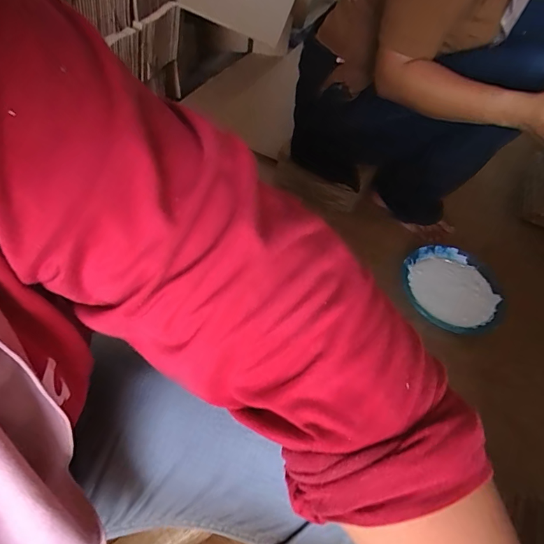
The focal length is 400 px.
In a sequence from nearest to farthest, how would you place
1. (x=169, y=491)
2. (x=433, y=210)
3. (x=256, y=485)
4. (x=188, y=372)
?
(x=188, y=372)
(x=256, y=485)
(x=169, y=491)
(x=433, y=210)

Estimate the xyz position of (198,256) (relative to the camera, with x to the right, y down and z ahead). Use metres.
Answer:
(-0.030, -0.006, 0.167)

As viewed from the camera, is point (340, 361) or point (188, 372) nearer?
point (340, 361)

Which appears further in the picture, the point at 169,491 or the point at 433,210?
the point at 433,210

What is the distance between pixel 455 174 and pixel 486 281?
232 mm

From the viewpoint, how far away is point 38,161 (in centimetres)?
14.5

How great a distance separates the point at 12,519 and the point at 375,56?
2.494ft

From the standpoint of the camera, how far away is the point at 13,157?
142 mm

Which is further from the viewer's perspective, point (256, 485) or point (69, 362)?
point (256, 485)

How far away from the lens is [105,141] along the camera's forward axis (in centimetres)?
14.9

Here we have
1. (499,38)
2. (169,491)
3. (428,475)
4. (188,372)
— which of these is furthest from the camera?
(499,38)

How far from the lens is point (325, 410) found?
182 mm

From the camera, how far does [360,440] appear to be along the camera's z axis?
177mm

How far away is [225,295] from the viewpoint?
175 millimetres

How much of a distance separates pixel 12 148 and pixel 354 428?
174 millimetres

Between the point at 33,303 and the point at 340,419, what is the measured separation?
151 mm

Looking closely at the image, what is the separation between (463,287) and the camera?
822 millimetres

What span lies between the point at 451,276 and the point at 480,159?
23.7 cm

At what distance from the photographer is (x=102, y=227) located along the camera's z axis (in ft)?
0.527

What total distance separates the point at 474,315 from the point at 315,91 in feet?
1.879

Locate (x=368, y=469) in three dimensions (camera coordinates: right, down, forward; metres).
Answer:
(0.041, 0.084, 0.172)

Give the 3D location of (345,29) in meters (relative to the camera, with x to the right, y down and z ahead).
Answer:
(0.135, -0.447, 0.742)

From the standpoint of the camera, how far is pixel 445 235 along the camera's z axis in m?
0.964
